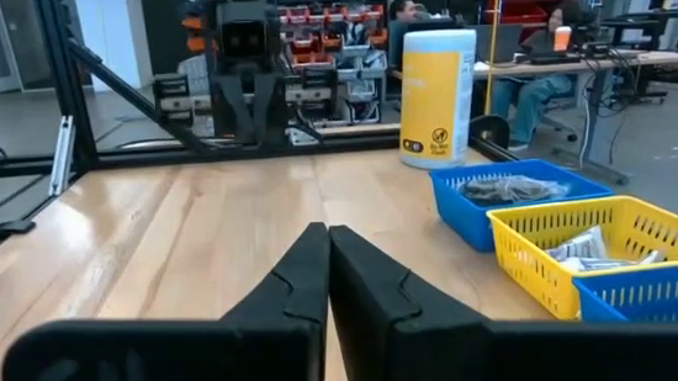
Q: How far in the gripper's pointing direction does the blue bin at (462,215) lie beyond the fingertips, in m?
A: The blue bin at (462,215): 0.293 m.
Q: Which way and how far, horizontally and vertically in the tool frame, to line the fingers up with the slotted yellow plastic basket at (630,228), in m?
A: Go 0.327 m to the right and 0.136 m down.
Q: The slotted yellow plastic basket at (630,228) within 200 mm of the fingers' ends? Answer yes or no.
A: No
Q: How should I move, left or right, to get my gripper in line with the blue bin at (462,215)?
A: Pretty sure it's right.
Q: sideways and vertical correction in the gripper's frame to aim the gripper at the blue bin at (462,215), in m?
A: The in-plane displacement from the gripper axis to the blue bin at (462,215) amounts to 0.177 m to the right and 0.140 m down.
